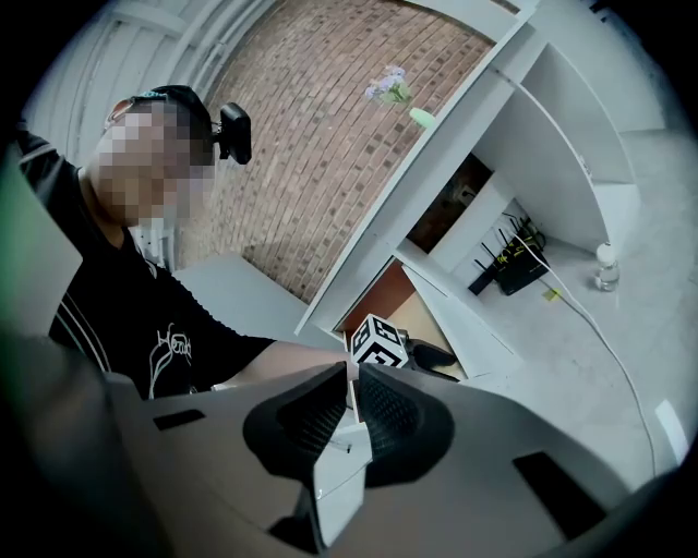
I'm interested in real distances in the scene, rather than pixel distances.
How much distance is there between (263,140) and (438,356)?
1386 mm

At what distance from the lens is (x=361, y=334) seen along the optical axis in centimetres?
25.7

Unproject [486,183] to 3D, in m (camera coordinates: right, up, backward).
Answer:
(0.613, 0.428, -0.552)

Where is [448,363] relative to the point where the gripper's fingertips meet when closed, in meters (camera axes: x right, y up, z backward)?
(0.198, -0.113, -0.165)

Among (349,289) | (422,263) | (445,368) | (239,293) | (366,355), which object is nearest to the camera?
(366,355)

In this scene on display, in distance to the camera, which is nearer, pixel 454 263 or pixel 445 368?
pixel 445 368

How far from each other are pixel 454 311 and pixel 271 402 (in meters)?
0.385

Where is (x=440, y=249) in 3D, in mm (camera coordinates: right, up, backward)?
(425, 141, -720)

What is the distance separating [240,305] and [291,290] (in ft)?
1.425

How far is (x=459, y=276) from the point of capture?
816 millimetres

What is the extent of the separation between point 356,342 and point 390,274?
0.208 metres

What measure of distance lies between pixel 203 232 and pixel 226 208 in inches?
16.64

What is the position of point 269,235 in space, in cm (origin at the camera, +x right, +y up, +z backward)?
(-56.8, 30.0, -106.7)

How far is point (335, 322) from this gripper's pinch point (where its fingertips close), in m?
0.390

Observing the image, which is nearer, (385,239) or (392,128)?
(385,239)

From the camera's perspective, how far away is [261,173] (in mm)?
895

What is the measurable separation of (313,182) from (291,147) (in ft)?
0.893

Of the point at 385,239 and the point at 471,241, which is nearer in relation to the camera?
the point at 385,239

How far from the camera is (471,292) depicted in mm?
813

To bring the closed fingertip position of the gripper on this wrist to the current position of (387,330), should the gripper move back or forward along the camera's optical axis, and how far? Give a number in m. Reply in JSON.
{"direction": "forward", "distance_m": 0.157}

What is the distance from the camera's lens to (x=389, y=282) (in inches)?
16.61

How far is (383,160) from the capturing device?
75.6cm

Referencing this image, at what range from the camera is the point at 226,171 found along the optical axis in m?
0.922

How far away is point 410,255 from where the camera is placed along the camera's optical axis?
432 millimetres

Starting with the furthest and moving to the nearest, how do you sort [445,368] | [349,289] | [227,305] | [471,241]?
1. [227,305]
2. [471,241]
3. [349,289]
4. [445,368]

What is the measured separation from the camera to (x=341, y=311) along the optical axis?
0.458m

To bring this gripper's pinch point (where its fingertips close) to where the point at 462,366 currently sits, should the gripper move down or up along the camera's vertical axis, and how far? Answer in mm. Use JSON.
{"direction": "down", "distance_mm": 77}
